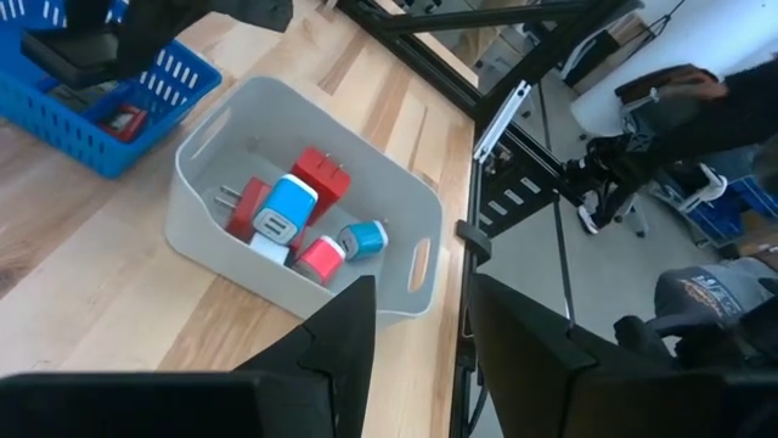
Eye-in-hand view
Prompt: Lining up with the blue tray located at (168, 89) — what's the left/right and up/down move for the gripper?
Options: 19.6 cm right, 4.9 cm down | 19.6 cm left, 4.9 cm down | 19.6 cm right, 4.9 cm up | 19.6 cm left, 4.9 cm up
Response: 19.6 cm left, 4.9 cm up

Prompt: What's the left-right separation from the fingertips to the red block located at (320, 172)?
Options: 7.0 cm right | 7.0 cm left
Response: 7.0 cm left

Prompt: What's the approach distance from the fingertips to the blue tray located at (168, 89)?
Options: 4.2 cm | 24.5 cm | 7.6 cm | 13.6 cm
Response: 24.5 cm

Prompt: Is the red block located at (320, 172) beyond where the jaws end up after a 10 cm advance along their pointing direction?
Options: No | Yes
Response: Yes

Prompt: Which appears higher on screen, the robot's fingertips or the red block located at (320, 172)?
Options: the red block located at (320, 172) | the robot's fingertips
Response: the red block located at (320, 172)

